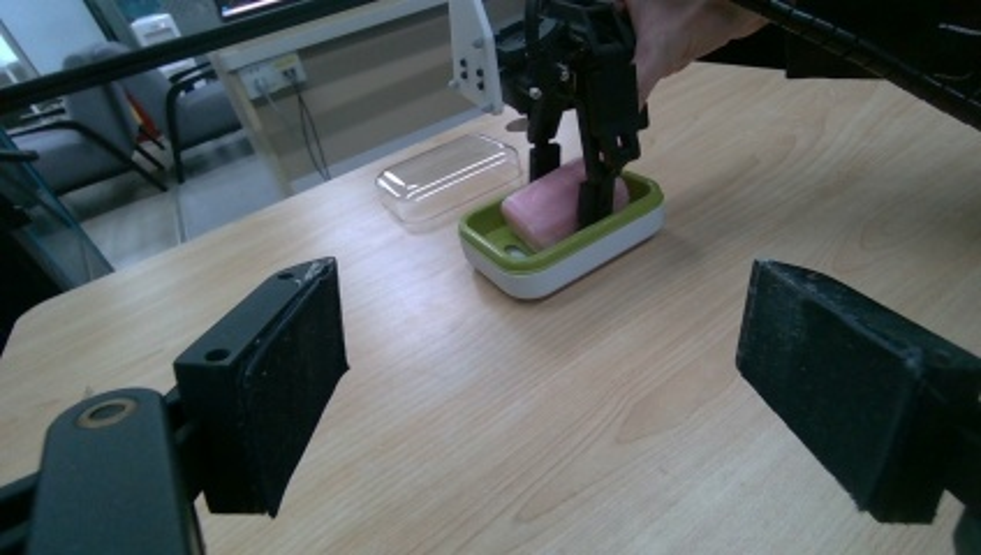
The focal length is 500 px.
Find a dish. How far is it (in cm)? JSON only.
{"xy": [556, 260], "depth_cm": 31.9}
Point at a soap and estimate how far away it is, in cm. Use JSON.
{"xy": [554, 206], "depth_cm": 34.2}
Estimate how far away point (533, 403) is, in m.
0.268
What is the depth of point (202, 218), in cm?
237.8
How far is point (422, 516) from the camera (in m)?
0.230
